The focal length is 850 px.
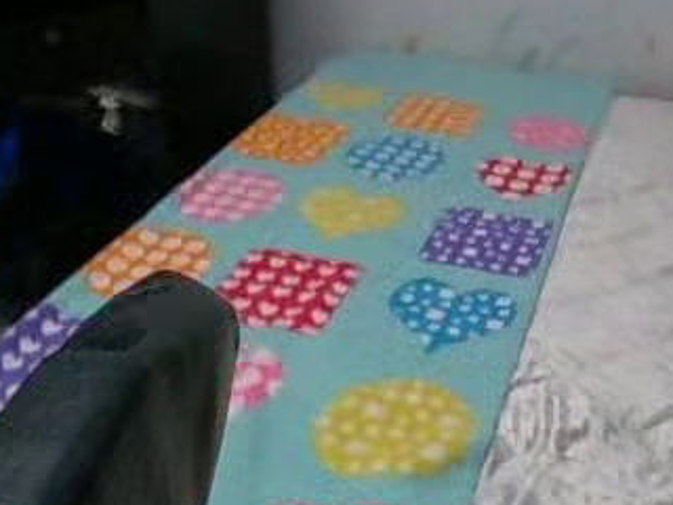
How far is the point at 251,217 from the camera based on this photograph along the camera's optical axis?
1002 mm

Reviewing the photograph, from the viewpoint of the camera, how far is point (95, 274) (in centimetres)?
90.7

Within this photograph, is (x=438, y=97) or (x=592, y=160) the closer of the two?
(x=592, y=160)

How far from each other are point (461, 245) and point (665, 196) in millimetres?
300

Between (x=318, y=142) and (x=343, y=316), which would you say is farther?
(x=318, y=142)

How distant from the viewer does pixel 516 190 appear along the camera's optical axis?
1052mm

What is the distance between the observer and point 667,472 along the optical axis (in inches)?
24.87

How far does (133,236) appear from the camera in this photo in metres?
0.97

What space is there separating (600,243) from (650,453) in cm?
34.5

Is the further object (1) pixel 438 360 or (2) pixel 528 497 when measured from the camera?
(1) pixel 438 360

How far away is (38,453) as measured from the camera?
0.212 ft

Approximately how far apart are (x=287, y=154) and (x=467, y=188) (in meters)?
0.24

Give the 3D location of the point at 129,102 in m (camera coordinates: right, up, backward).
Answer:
(-0.300, 0.220, -1.328)

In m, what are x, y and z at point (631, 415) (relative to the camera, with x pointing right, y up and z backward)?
(0.248, -0.137, -0.693)

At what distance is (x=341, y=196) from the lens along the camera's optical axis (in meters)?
1.04

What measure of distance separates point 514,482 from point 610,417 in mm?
117

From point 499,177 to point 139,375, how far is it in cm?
103.7

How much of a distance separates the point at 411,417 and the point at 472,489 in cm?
9.3

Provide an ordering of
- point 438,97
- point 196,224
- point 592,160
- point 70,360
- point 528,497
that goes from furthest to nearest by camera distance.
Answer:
point 438,97 → point 592,160 → point 196,224 → point 528,497 → point 70,360

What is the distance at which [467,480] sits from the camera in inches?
24.98

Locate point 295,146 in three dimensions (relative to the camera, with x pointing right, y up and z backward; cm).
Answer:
(-5.1, 14.0, -116.0)

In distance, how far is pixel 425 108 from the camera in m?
1.27

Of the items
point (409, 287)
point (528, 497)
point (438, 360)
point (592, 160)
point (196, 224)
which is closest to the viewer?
point (528, 497)
